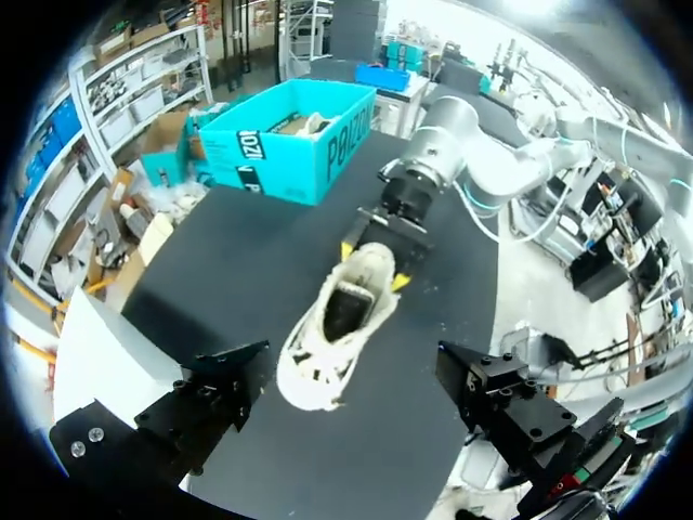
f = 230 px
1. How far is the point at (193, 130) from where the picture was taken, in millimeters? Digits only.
1035
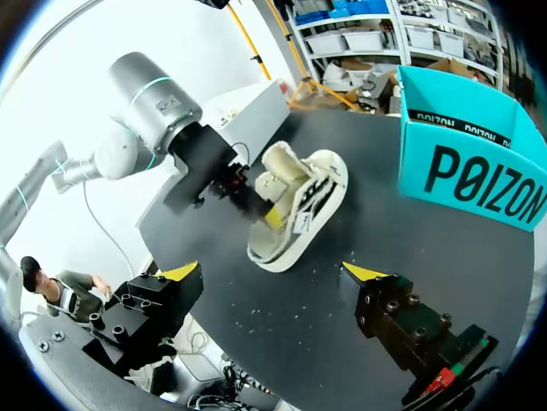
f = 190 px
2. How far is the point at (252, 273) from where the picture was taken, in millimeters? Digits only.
324
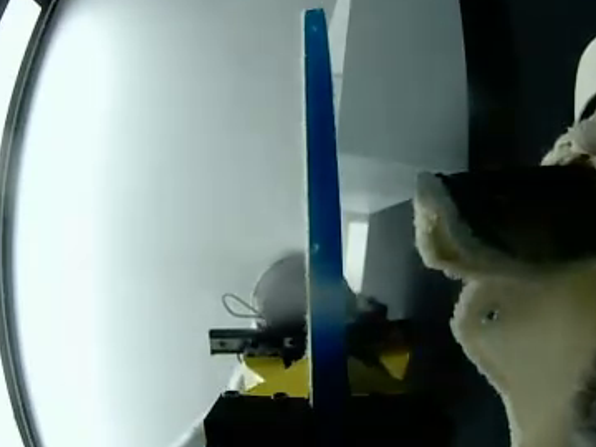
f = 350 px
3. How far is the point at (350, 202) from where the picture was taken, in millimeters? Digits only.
604
